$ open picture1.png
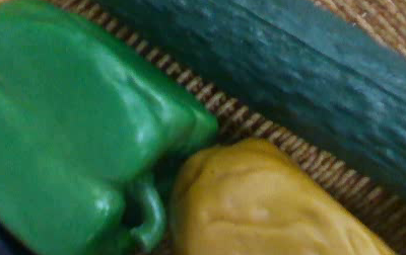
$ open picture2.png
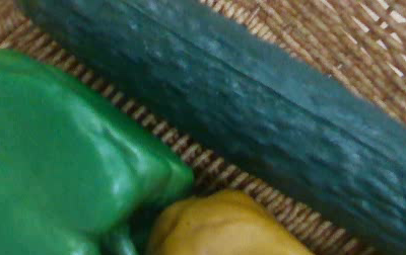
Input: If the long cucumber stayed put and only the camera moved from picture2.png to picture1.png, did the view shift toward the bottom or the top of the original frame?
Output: the bottom
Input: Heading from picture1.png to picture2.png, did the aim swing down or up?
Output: up
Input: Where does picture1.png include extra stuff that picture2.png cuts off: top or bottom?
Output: bottom
